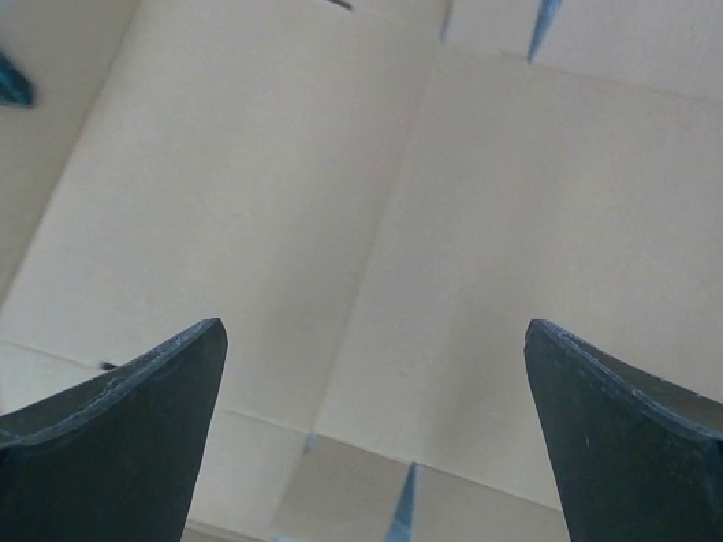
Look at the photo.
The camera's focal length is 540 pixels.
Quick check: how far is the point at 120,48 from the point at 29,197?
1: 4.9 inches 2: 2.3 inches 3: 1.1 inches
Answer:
1
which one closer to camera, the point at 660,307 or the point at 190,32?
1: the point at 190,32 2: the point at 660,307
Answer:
2
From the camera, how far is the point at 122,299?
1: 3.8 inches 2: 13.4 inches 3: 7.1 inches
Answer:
2
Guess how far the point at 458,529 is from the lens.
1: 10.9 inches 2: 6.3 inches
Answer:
1
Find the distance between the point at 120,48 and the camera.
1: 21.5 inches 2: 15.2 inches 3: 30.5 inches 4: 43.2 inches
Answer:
2
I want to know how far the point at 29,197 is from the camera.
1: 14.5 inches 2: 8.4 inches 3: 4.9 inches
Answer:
1
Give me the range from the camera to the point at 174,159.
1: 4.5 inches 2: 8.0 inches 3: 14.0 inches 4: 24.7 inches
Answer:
3
